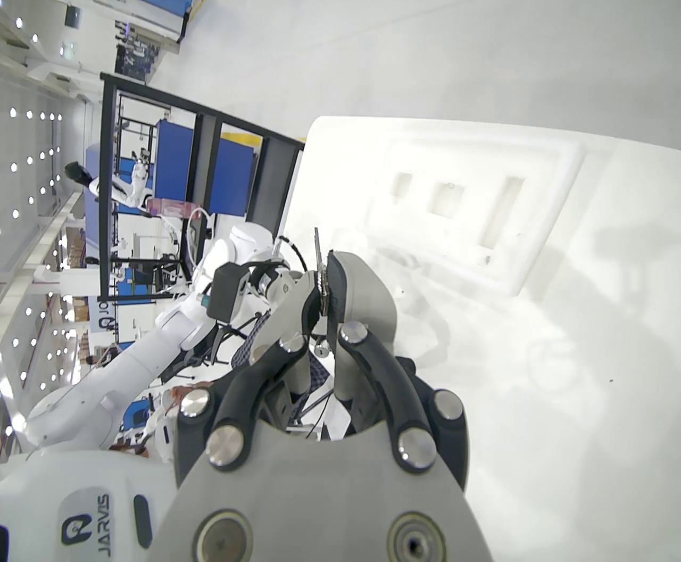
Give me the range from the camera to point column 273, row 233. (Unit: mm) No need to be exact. 1328
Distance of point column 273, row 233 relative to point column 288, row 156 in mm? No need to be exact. 385
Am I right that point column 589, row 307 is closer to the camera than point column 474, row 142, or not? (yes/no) Yes
